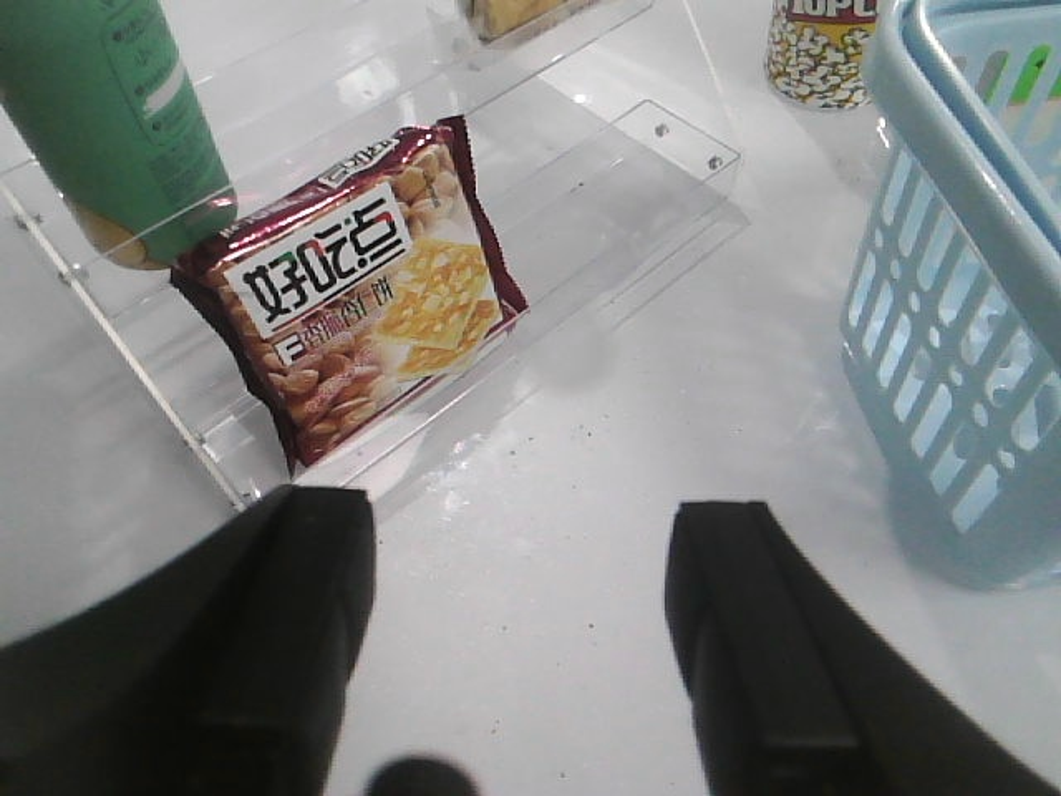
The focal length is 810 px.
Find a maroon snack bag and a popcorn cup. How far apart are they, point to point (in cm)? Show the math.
Maroon snack bag: at (362, 289), depth ~ 36.2 cm
Popcorn cup: at (819, 37), depth ~ 52.7 cm
Offset in the image plane ~ 31.5 cm
Depth offset = 52.7 - 36.2 = 16.5 cm
Distance = sqrt(offset in the image plane**2 + depth offset**2) = sqrt(31.5**2 + 16.5**2) = 35.6 cm
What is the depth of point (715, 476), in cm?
40.4
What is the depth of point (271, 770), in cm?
7.4
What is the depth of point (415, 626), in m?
0.36
